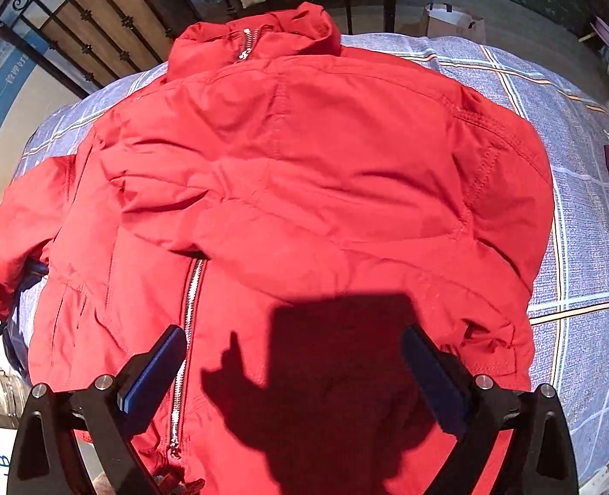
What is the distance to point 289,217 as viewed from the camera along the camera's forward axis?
0.18 metres

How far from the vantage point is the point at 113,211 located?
20.5cm

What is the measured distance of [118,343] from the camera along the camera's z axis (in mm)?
180

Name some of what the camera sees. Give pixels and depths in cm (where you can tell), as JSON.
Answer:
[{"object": "blue checked cloth", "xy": [579, 246]}, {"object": "large red jacket", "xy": [302, 176], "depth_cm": 18.2}, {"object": "zipper", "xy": [188, 315]}]

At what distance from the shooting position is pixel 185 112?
7.59 inches

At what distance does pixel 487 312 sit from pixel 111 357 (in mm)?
296

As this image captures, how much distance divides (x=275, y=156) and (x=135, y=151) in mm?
143

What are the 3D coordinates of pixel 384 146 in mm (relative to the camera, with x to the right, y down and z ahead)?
(51, -64, 154)

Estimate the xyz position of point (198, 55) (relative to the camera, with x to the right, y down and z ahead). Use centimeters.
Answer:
(-11.1, -20.6, 20.9)

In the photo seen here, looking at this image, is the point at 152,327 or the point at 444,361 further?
the point at 152,327

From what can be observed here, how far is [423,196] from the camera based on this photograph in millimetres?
159

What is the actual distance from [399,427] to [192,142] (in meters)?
0.27

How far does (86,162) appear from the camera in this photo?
0.23 metres

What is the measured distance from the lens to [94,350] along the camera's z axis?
0.17 metres

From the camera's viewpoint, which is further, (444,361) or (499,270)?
(499,270)

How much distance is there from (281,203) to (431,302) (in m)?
0.12

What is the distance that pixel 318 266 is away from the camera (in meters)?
0.17
